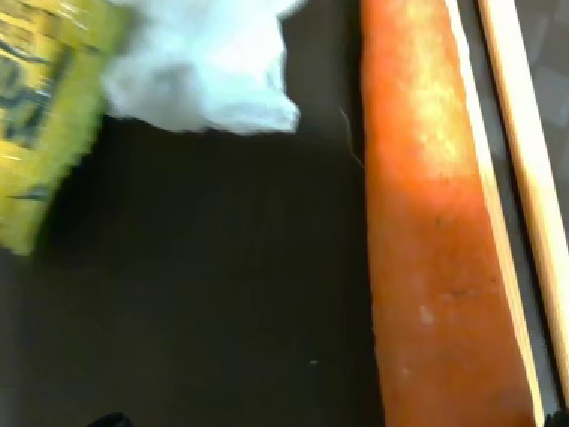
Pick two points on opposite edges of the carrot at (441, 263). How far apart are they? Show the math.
True size ≈ 2.5 cm
Opposite edges: (370, 273), (496, 257)
Size in the image = √((496 − 370)² + (273 − 257)²) = 127 px
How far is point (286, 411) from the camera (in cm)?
11.2
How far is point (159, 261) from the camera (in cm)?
11.1
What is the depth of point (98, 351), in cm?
11.0
